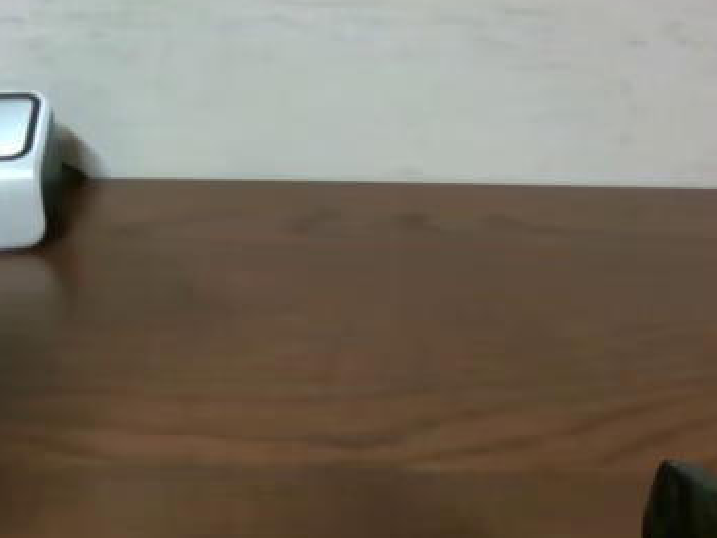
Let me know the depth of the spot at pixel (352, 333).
0.417 meters.

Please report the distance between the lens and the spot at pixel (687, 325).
0.448 meters.

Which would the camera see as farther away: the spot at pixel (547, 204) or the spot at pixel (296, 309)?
The spot at pixel (547, 204).

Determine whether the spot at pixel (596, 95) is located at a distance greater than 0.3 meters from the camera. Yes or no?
Yes.

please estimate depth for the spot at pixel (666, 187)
0.647 meters.

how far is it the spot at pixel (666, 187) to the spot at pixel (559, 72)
0.160 meters.

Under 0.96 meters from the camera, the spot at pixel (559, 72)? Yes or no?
Yes.

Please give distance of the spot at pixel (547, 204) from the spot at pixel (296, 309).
0.277 meters.

